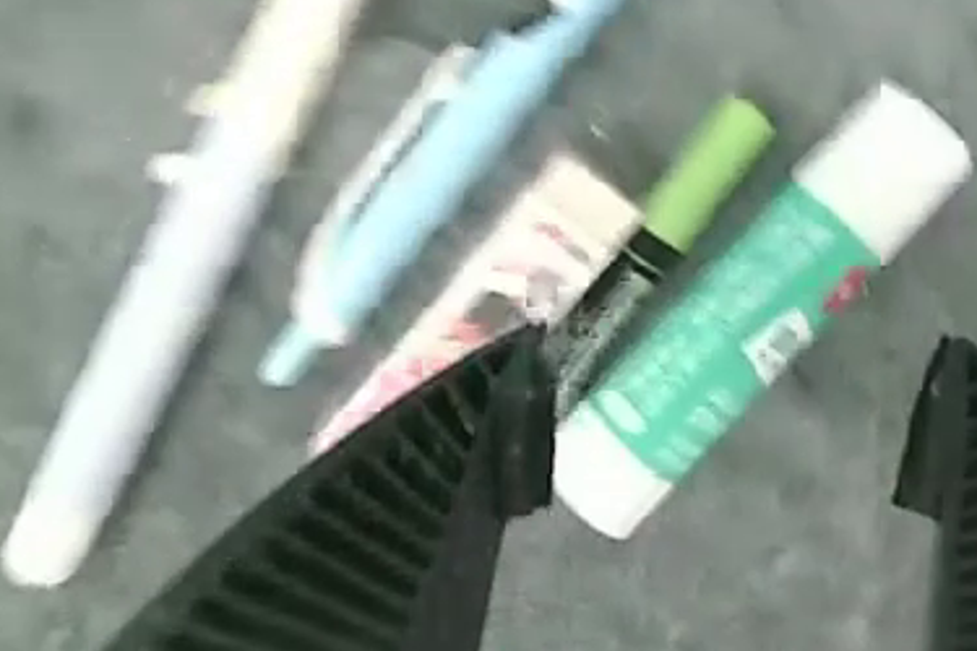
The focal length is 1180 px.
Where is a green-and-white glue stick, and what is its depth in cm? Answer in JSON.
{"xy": [764, 305], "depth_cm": 17.9}
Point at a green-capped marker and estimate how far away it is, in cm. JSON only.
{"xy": [678, 204], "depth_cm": 18.7}
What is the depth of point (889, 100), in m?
0.18
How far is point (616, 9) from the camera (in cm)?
18.9
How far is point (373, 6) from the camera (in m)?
0.18
